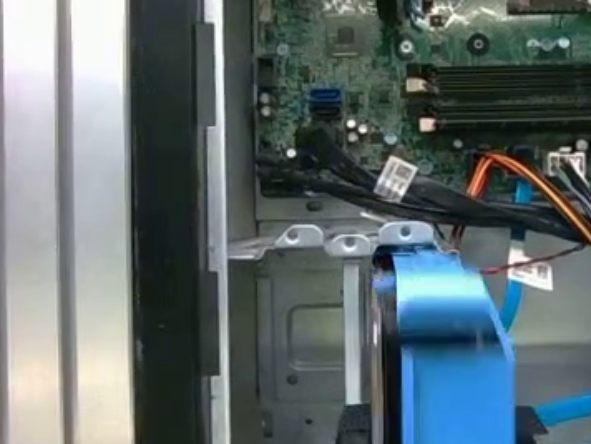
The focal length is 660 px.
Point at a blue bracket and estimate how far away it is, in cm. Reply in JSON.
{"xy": [457, 358], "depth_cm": 11.5}
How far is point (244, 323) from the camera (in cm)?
33.3
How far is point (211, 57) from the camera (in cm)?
20.2
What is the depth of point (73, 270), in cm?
37.2
